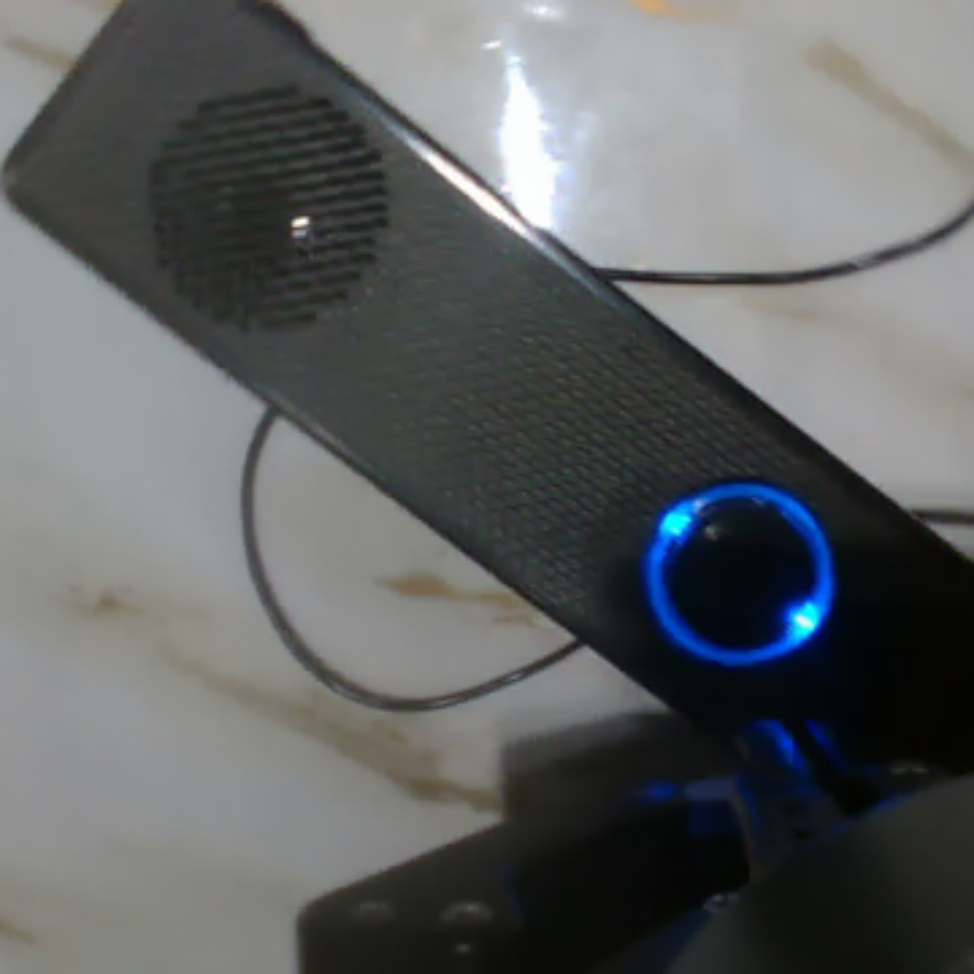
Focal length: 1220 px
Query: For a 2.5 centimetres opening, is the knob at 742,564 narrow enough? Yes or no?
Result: no
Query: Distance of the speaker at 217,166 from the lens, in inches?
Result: Looks like 9 inches.
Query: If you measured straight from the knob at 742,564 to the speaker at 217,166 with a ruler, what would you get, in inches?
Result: That's roughly 5 inches.
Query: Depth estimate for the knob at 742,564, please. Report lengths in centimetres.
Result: About 24 centimetres from the camera.
